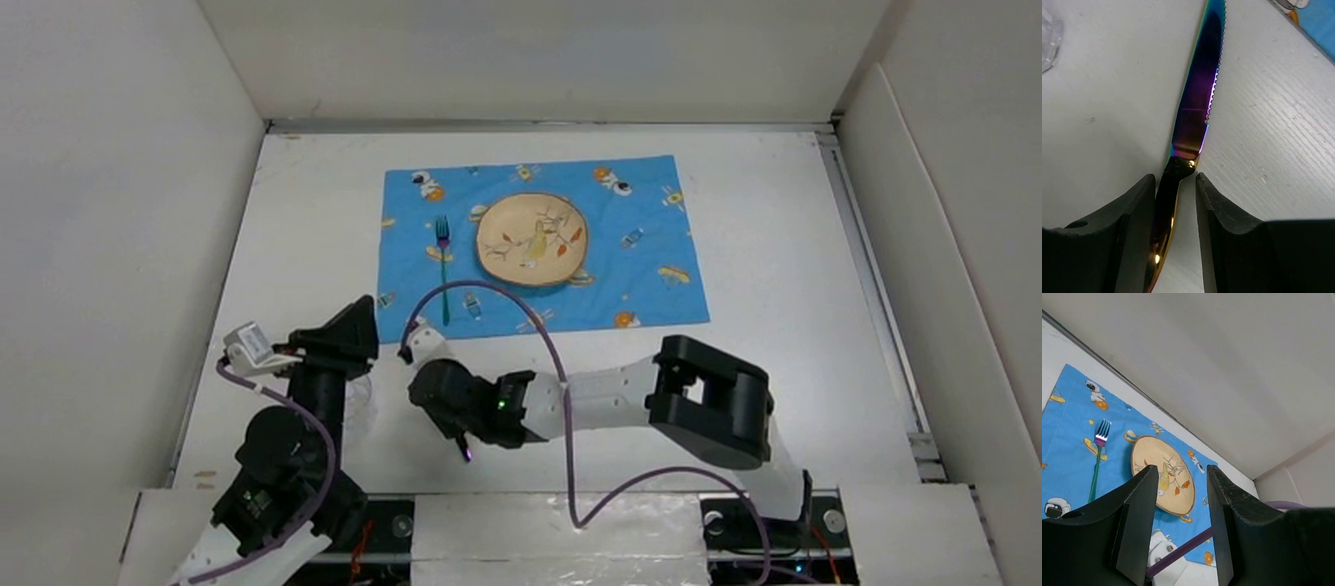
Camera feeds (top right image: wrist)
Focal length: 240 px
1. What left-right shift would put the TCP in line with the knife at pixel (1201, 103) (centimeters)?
Right: 1.5 cm.
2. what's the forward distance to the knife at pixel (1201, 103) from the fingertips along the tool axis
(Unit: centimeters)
2.9 cm.
